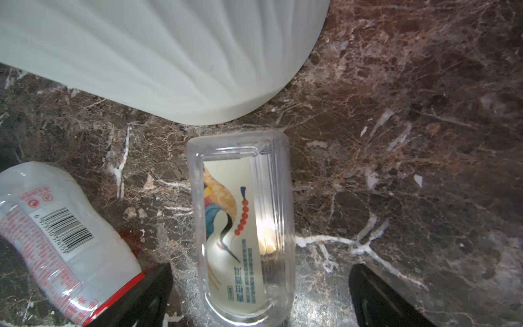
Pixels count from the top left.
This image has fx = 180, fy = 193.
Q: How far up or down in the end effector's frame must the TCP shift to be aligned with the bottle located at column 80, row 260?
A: Shift 32 mm down.
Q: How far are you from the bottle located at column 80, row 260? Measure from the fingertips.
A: The bottle located at column 80, row 260 is 142 mm away.
